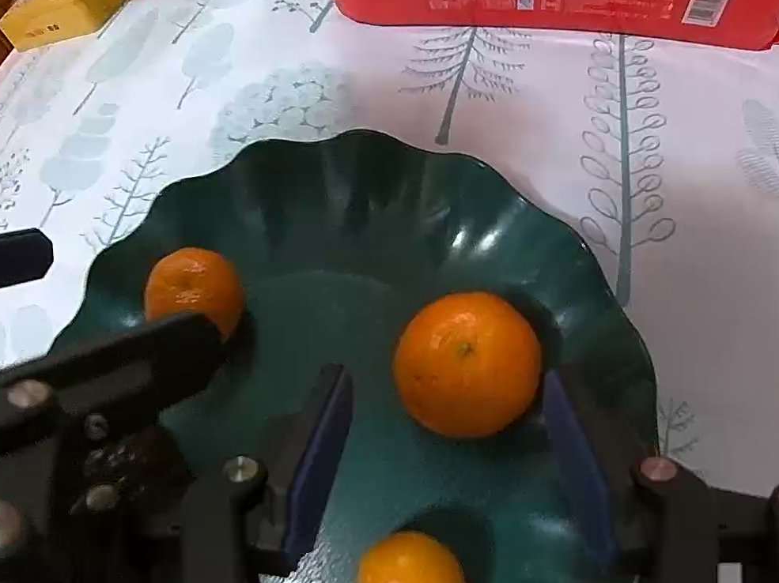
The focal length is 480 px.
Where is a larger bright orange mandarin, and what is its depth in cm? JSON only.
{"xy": [469, 356], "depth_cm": 13.5}
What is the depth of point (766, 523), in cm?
6.2
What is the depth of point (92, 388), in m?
0.072
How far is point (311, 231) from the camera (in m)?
0.192
